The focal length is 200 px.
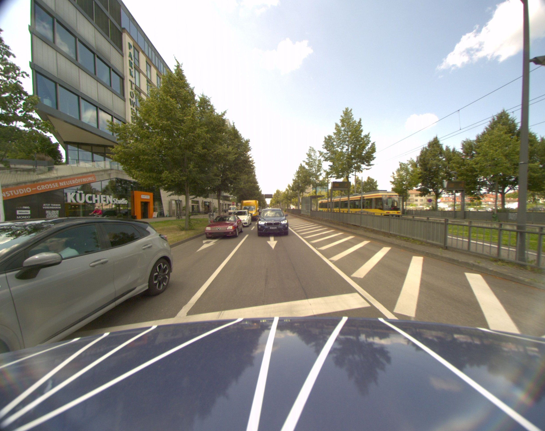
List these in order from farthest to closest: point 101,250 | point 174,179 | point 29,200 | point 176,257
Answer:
point 29,200
point 174,179
point 176,257
point 101,250

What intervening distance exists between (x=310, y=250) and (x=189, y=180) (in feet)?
34.1

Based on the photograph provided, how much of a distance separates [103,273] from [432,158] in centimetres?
4292

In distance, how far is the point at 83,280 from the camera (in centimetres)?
244

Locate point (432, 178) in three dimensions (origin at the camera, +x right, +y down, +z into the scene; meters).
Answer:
(28.52, -6.67, 35.55)

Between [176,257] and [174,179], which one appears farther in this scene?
[174,179]

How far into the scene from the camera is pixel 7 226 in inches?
614

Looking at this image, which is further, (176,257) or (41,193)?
(41,193)

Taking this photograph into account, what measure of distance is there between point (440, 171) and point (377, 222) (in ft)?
106

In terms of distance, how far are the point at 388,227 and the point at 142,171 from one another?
14706 millimetres

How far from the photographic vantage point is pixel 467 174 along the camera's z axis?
27956 millimetres

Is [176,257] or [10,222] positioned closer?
[176,257]

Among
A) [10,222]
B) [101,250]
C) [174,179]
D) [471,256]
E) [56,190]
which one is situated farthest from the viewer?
[56,190]

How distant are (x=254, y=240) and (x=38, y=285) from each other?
939 centimetres

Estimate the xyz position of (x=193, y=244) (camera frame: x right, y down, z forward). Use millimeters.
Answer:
(-4064, 1507, 10573)

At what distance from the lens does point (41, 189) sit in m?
17.7

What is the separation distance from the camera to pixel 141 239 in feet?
12.5

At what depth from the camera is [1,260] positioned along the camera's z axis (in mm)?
2848

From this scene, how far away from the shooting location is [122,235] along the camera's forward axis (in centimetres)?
344

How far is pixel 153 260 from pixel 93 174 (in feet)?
85.4

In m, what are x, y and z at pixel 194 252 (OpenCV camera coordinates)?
(-3.20, 1.54, 8.46)

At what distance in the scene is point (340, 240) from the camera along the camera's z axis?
398 inches

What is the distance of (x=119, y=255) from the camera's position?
320 centimetres
